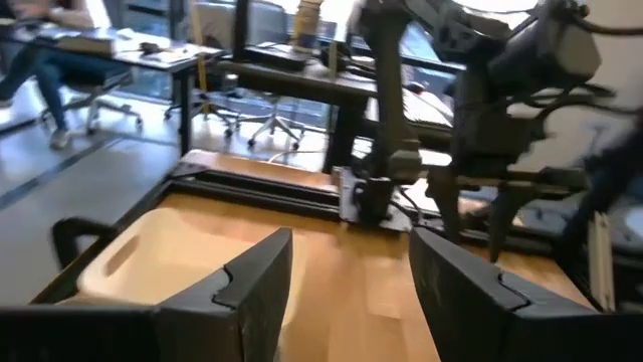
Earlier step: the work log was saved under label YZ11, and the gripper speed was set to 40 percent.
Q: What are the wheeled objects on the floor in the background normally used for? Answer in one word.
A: Sitting
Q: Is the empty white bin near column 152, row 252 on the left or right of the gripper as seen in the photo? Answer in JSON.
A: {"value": "left"}
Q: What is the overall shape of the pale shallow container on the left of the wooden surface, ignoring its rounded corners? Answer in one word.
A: Rectangular
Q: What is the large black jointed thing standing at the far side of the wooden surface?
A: It looks like a robot arm.
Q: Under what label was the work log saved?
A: Label YZ11
